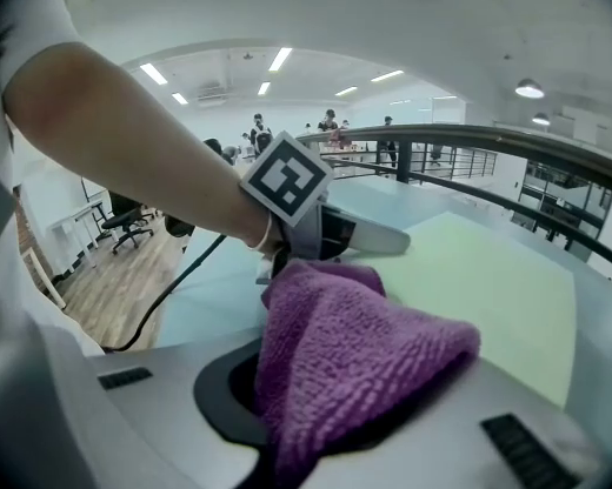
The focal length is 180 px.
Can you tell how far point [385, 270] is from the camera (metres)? 0.170
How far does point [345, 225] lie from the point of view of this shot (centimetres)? 17.1
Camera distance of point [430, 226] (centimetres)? 24.2
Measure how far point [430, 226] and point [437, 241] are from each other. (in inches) 2.0
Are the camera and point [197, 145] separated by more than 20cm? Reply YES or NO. NO
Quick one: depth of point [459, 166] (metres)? 3.437
